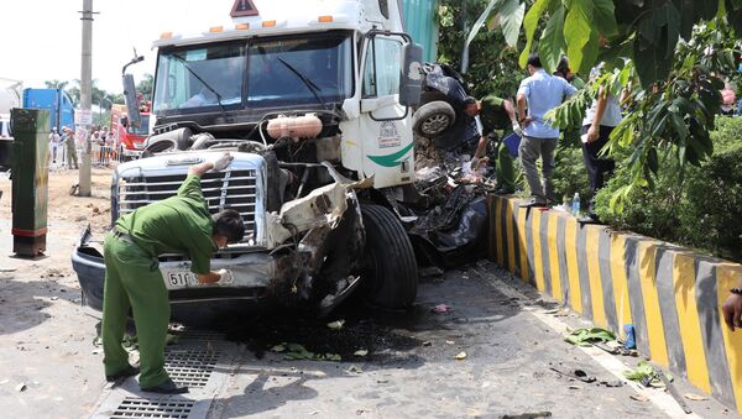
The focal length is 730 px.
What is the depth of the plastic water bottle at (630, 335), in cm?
503.5
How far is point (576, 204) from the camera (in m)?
6.441
